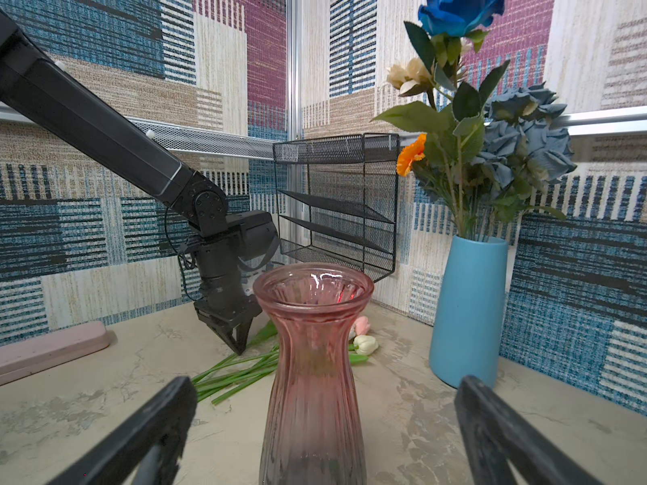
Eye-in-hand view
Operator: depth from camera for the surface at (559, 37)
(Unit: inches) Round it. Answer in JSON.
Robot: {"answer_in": 16}
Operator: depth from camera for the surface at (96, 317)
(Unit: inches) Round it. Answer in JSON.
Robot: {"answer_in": 25}
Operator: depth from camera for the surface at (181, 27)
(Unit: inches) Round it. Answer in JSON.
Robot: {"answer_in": 25}
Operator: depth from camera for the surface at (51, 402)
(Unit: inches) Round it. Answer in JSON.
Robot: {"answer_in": 15}
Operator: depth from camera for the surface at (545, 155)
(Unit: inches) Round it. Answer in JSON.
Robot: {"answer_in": 14}
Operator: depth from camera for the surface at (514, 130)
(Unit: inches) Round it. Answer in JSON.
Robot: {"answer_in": 15}
